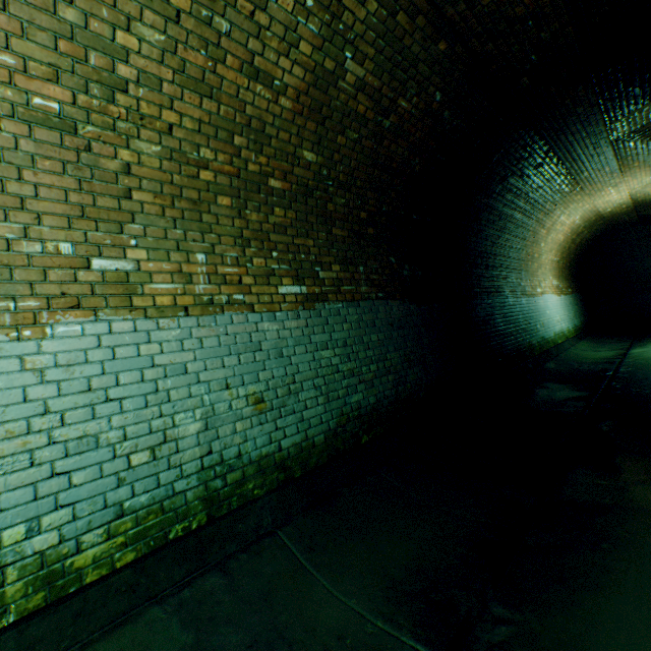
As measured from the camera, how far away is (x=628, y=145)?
23.1ft

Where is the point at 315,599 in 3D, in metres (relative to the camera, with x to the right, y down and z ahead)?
(-0.06, 1.73, 2.05)

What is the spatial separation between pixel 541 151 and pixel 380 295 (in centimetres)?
504

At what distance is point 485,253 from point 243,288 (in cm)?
645

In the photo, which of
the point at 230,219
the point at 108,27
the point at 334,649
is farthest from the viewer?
the point at 230,219

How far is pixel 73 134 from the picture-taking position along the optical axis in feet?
7.34

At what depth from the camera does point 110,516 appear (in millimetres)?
2045

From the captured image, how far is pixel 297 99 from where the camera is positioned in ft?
10.6

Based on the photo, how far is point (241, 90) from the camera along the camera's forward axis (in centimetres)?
288

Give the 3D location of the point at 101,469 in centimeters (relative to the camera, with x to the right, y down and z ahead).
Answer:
(-143, 92, 207)

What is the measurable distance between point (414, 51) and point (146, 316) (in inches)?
154

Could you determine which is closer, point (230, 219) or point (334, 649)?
point (334, 649)

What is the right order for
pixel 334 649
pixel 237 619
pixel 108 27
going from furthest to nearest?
pixel 108 27 → pixel 237 619 → pixel 334 649

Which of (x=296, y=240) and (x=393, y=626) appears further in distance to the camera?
(x=296, y=240)

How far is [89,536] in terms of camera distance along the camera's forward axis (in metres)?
1.96

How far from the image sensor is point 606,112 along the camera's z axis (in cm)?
569

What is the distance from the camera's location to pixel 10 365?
1904 mm

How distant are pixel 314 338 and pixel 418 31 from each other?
3397mm

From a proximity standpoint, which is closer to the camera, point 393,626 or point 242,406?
point 393,626

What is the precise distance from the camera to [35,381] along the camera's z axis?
1960 millimetres

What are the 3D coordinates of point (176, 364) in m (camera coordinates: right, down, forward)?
(-1.16, 0.30, 2.52)

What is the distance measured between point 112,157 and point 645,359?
11.6m

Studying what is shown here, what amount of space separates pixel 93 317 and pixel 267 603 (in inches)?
85.4
